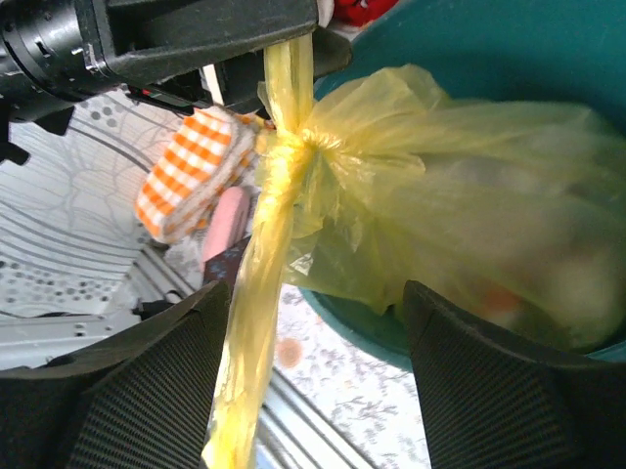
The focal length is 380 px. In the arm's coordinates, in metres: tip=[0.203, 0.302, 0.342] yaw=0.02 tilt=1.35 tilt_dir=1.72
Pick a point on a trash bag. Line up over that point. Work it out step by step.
Trash bag: at (474, 183)
Spot straight below the gripper: (474, 367)
Gap right in the picture: about 0.060 m
Gap up in the picture: about 0.056 m
Picture right, in the arm's axes = (cos(yaw), sin(yaw)) = (cos(0.02), sin(0.02)) = (1.000, 0.020)
Picture up, in the arm's axes = (-sin(yaw), cos(yaw)) = (-0.020, 1.000)
Move = gap right * picture right + gap up * picture up = 0.060 * (1.000, 0.020) + 0.056 * (-0.020, 1.000) = (0.059, 0.057) m
Goal = tip + move = (0.203, 0.302) + (0.059, 0.057) = (0.262, 0.359) m
Length of the move = sqrt(0.059^2 + 0.057^2) = 0.082 m
Lined up to begin with (within 0.02 m)? 0.082 >= 0.02, so no
